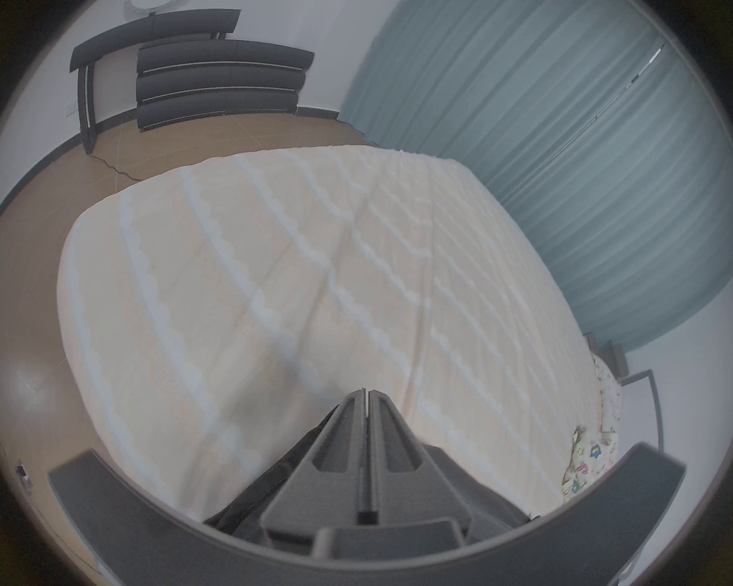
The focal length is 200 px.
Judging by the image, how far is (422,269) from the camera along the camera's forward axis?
0.280 m

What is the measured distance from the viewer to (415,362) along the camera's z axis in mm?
204

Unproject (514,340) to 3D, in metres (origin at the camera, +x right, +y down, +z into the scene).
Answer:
(0.288, 0.093, 0.324)

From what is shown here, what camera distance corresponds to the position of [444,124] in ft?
3.716

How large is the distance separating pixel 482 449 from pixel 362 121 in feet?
7.393

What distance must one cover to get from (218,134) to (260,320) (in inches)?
55.49

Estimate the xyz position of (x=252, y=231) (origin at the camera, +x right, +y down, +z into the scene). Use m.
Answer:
(-0.118, -0.064, 0.185)

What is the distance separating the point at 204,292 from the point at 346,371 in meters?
0.140

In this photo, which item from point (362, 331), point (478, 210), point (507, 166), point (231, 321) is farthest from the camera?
point (507, 166)

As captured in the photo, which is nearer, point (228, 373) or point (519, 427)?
point (228, 373)

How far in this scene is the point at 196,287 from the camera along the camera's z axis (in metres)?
0.136

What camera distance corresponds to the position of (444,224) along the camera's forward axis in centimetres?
39.5

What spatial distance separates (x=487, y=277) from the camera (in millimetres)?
378

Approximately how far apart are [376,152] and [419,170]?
0.496 ft

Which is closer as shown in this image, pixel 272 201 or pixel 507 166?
pixel 272 201

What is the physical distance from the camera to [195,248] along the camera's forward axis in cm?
14.7

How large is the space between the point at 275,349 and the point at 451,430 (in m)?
0.205

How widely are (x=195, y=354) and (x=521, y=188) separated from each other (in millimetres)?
1664

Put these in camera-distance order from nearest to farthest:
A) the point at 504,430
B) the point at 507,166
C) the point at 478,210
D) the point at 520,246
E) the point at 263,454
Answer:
1. the point at 263,454
2. the point at 504,430
3. the point at 478,210
4. the point at 520,246
5. the point at 507,166

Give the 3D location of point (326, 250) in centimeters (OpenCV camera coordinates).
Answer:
(-4.4, -4.8, 22.0)

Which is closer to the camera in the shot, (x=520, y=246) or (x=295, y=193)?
(x=295, y=193)

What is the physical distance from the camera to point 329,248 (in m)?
0.222

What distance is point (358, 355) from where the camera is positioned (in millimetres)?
180
